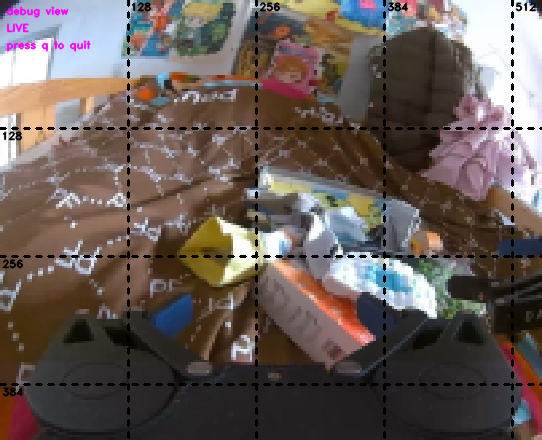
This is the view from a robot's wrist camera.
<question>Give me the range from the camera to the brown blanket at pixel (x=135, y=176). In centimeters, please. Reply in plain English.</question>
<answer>The estimated depth of the brown blanket at pixel (x=135, y=176) from the camera is 29.1 centimeters.</answer>
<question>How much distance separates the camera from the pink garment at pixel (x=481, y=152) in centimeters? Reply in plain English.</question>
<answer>Measured from the camera, the pink garment at pixel (x=481, y=152) is 50.8 centimeters away.</answer>
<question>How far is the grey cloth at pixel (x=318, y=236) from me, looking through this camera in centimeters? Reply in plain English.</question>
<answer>Measured from the camera, the grey cloth at pixel (x=318, y=236) is 26.5 centimeters away.</answer>
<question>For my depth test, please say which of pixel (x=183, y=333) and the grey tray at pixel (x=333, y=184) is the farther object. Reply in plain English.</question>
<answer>Comparing how far pixel (x=183, y=333) and the grey tray at pixel (x=333, y=184) are from the camera, the farther is the grey tray at pixel (x=333, y=184).</answer>
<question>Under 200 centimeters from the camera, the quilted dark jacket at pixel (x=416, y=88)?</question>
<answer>Yes.</answer>
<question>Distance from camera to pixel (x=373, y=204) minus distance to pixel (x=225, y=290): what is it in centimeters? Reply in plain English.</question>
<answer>Depth-wise, pixel (x=373, y=204) exceeds pixel (x=225, y=290) by 34.8 centimeters.</answer>
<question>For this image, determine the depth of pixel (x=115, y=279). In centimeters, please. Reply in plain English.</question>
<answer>Pixel (x=115, y=279) appears at a camera distance of 16.9 centimeters.</answer>
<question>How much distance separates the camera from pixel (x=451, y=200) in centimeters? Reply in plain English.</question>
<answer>The range from the camera to pixel (x=451, y=200) is 50.6 centimeters.</answer>
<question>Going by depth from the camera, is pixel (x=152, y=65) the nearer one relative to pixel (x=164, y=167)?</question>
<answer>No.</answer>
